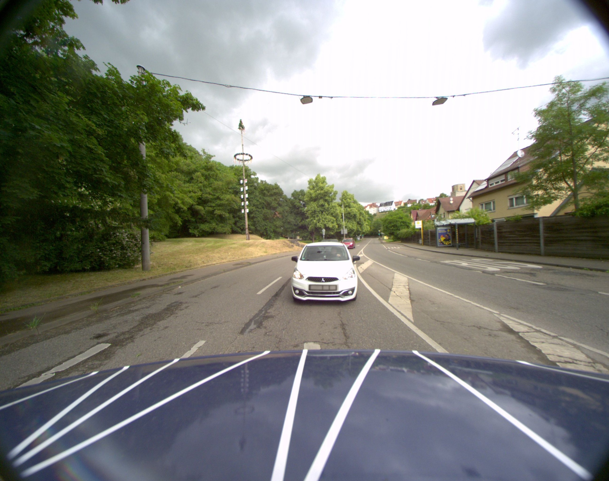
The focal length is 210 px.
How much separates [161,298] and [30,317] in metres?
2.56

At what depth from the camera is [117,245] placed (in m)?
10.4

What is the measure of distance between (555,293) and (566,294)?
0.23m

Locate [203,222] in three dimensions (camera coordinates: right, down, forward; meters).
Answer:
(-18.36, -3.63, 38.57)

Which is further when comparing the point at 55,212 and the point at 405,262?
the point at 405,262

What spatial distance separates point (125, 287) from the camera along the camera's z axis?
790 cm

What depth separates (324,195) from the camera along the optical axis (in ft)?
143

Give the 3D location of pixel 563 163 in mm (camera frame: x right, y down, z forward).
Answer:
(13961, -4304, 11597)

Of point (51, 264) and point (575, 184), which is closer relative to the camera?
point (51, 264)

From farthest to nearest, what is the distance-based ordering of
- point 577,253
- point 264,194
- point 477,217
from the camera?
point 264,194, point 477,217, point 577,253

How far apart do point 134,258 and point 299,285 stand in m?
10.3

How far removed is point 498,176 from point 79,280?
126ft

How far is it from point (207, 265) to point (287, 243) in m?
16.6

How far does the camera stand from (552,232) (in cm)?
1080

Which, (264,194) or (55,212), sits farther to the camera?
(264,194)

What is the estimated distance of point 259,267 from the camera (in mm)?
13629

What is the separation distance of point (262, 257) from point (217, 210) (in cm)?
2218

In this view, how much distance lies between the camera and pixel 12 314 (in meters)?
5.10

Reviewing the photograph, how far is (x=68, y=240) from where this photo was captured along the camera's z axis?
675 centimetres

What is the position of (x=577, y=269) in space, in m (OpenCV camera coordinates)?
(10.30, 1.02, 8.10)

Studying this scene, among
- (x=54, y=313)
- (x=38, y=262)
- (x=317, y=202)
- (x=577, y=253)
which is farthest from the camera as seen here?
(x=317, y=202)

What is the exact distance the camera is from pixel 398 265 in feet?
41.8

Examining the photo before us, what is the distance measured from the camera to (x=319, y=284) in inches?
185
